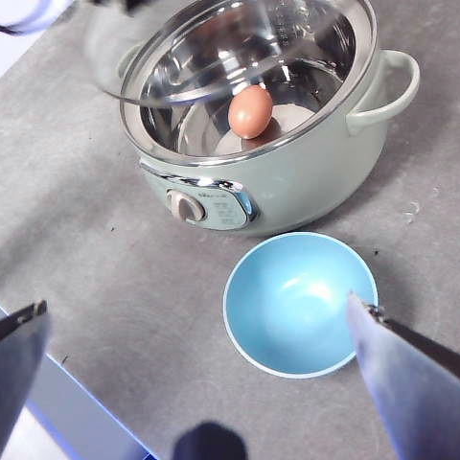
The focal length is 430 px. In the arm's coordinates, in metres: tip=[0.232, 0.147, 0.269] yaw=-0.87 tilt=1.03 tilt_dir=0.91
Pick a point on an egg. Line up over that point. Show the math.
Egg: pixel (249, 114)
Where the gripper would land: (306, 452)
Offset right in the image ≈ -0.006 m
Offset up in the image ≈ 0.283 m
Image right, in the arm's axes = (cos(yaw), sin(yaw)) = (cos(-0.87), sin(-0.87)) = (0.645, -0.764)
Image up, in the arm's axes = (-sin(yaw), cos(yaw)) = (0.764, 0.645)
Move = offset right × image right + offset up × image up = -0.006 × (0.645, -0.764) + 0.283 × (0.764, 0.645) = (0.212, 0.187) m
Goal = tip + move = (0.232, 0.147) + (0.212, 0.187) = (0.444, 0.334) m
Distance to move = √(0.212² + 0.187²) = 0.283 m
Already lined up (within 0.02 m)? 0.283 ≥ 0.02, so no
